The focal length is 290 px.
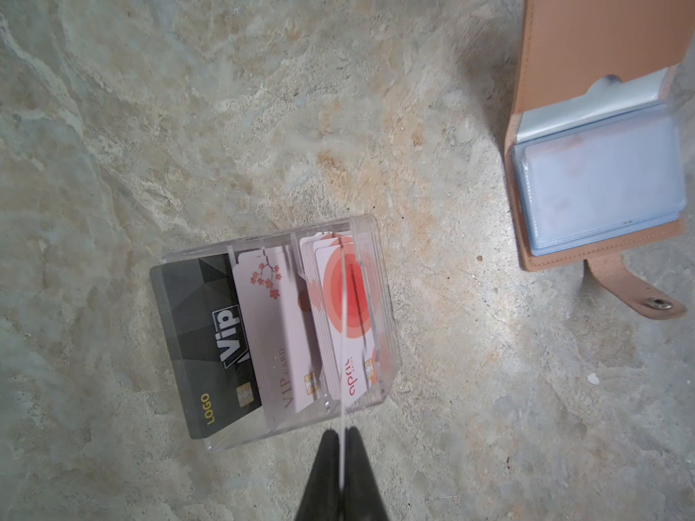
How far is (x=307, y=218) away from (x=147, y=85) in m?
0.13

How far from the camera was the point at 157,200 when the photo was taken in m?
0.20

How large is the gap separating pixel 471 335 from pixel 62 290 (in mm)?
292

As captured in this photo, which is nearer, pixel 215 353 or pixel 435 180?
pixel 215 353

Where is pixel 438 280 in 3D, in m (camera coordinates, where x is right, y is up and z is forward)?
(0.064, -0.014, 0.206)

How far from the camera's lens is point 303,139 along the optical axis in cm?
20.0

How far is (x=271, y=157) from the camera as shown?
0.20 metres

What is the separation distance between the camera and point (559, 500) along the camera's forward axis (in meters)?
0.21

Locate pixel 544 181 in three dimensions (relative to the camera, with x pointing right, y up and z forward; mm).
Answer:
(129, 48, 195)

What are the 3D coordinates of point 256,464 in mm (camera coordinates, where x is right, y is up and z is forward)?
(-68, -143, 210)

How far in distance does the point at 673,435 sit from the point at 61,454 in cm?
45.4

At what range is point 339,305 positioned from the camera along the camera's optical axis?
165mm

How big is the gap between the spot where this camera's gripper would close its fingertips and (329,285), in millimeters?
80

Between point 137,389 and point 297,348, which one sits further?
point 137,389

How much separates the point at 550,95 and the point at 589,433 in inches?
8.74

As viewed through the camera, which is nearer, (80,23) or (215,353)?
(215,353)

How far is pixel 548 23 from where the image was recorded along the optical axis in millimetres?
160

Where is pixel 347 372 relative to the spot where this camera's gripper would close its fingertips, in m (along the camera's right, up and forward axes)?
(0.002, -0.006, 0.073)

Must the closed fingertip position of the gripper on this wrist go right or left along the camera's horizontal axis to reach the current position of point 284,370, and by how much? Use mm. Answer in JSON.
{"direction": "left", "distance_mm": 33}

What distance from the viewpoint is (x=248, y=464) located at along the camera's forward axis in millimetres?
209

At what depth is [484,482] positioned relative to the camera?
0.21 m

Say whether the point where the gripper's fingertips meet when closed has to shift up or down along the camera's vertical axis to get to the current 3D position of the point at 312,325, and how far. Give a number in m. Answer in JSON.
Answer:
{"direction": "up", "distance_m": 0.021}

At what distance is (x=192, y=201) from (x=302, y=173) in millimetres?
77

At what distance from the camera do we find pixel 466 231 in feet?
0.67
